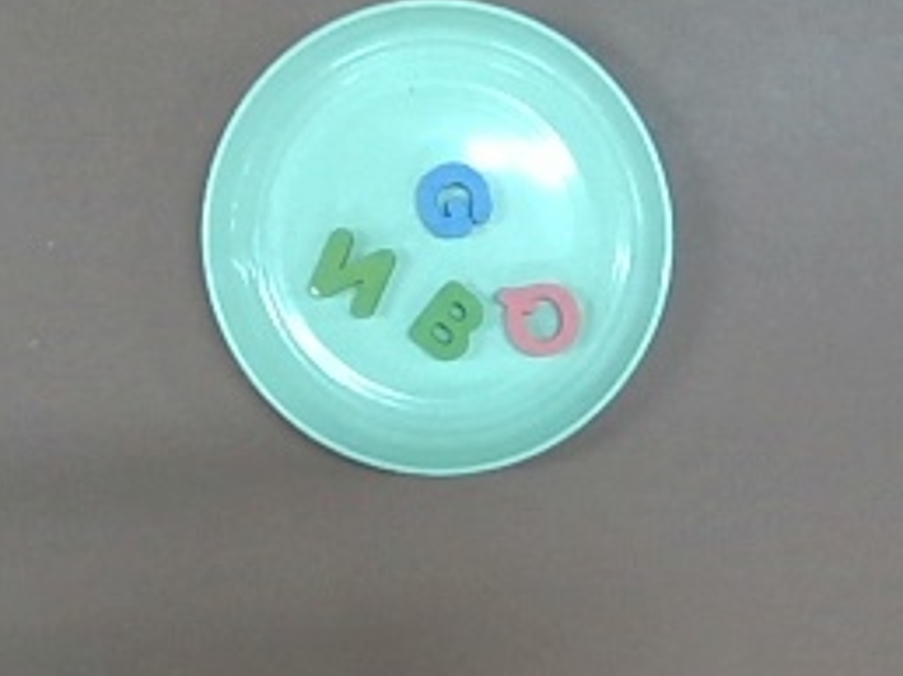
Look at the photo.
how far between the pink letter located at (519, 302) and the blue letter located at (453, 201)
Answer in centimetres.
Around 5.2 centimeters

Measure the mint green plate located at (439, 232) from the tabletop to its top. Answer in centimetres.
Around 1.9 centimeters

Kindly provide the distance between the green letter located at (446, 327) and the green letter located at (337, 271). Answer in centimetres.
Around 5.3 centimeters

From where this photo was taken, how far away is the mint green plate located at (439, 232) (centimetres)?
Around 58.9 centimeters

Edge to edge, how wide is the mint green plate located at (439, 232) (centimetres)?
Around 19.6 centimeters

